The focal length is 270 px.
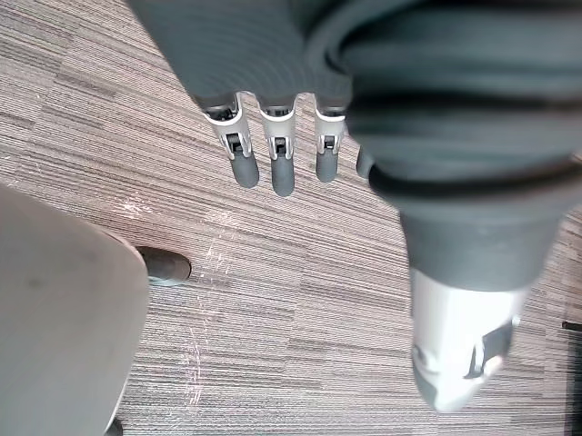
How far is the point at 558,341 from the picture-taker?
103.0 centimetres

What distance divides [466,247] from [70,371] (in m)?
0.159

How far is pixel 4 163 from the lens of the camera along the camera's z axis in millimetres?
445

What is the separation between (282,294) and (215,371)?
19.8 cm

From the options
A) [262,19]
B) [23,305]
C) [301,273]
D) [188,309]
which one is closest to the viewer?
[262,19]

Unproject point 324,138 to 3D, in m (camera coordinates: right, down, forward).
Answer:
(0.014, -0.049, 0.152)

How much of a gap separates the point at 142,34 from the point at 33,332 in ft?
2.148

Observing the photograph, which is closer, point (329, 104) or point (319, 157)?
point (329, 104)

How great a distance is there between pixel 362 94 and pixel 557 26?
0.105 ft

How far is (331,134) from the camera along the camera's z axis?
0.486ft

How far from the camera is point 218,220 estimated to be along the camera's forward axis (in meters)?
0.571

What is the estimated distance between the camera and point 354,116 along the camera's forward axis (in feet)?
0.208

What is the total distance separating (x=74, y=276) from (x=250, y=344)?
1.631ft

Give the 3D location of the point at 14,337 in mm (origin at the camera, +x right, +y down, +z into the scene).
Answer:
(-106, 41, 100)

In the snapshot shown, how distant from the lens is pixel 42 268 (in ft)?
0.378

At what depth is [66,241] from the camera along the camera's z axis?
132 millimetres

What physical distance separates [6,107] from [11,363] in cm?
58.4

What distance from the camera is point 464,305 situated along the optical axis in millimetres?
69

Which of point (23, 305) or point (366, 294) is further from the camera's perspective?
point (366, 294)

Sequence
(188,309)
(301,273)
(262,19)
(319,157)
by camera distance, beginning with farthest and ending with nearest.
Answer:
(301,273), (188,309), (319,157), (262,19)

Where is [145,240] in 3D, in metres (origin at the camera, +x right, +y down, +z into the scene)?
(-0.287, 0.026, 0.513)

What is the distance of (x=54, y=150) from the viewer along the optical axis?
0.474 meters

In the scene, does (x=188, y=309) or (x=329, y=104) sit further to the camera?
(x=188, y=309)
